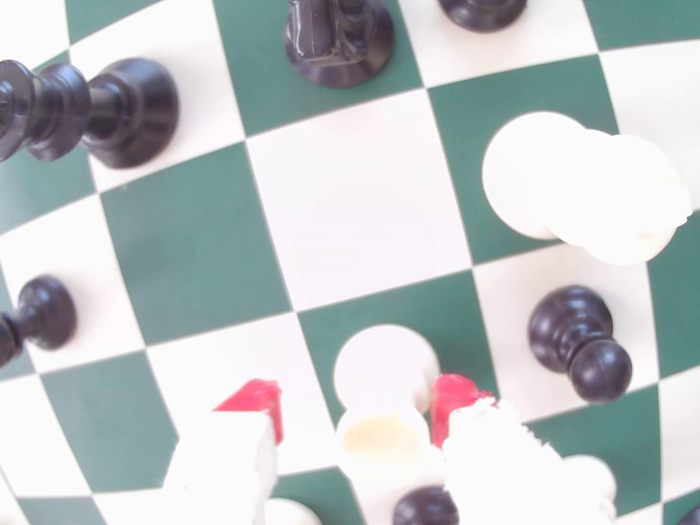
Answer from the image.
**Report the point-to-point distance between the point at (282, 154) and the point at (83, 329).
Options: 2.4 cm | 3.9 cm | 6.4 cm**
6.4 cm

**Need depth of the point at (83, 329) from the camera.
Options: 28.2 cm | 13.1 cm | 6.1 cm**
13.1 cm

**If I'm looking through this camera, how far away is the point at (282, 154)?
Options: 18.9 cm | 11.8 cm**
11.8 cm

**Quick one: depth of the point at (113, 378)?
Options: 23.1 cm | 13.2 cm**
13.2 cm

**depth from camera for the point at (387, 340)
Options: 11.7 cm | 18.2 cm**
11.7 cm

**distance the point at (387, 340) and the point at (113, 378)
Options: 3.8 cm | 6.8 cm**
6.8 cm

